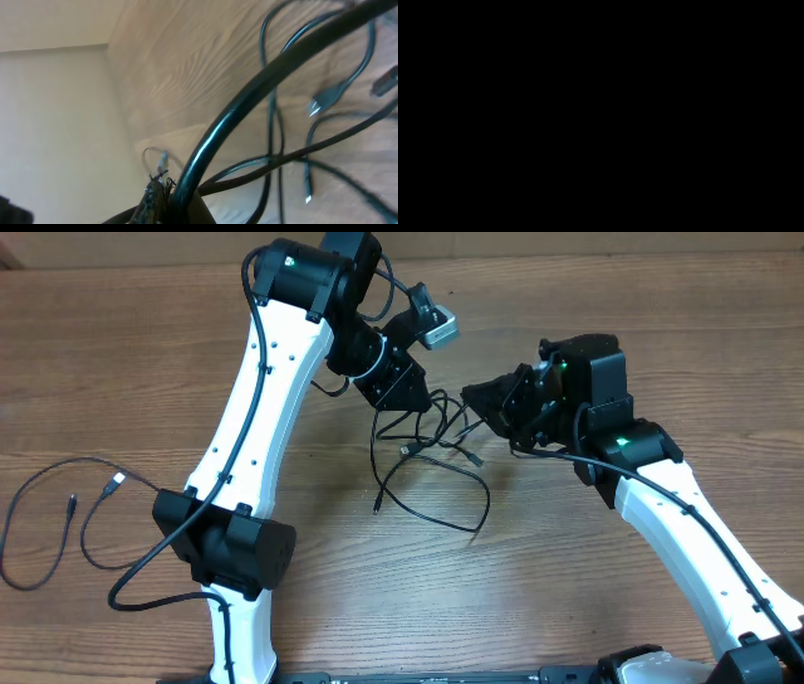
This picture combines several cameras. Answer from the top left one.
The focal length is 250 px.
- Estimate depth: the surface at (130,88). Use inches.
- The camera is 31.6 inches from the surface at (130,88).
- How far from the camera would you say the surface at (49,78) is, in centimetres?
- Maybe 84.1 centimetres.
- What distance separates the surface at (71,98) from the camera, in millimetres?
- That's 870 millimetres.
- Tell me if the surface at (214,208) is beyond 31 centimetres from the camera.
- yes
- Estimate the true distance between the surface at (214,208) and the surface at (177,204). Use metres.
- It comes to 0.485 metres.
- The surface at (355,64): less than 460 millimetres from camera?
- yes
